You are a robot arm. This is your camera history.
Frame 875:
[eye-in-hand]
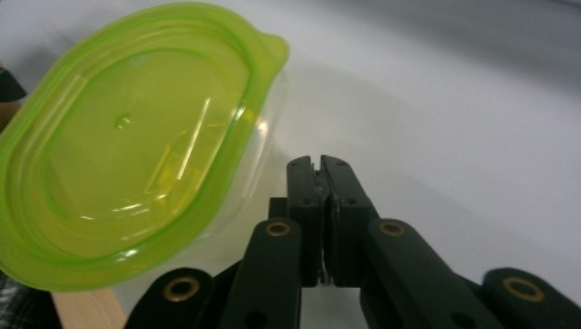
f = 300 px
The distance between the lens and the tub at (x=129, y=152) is 17.3cm.
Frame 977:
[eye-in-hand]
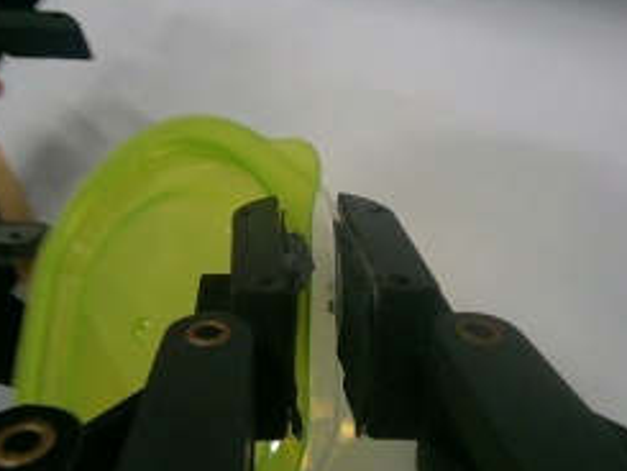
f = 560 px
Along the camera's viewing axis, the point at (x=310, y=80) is 21.8cm out.
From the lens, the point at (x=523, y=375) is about 6.4cm away.
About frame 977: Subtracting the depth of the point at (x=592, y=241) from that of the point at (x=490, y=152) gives 2.3cm.
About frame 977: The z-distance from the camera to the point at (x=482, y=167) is 16.6cm.
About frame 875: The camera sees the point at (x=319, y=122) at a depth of 15.0cm.
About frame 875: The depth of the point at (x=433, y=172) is 12.4cm.
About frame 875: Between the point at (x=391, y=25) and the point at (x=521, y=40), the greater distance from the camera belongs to the point at (x=391, y=25).
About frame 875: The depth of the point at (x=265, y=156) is 14.5cm.
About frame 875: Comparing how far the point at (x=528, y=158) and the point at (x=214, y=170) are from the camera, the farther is the point at (x=214, y=170).
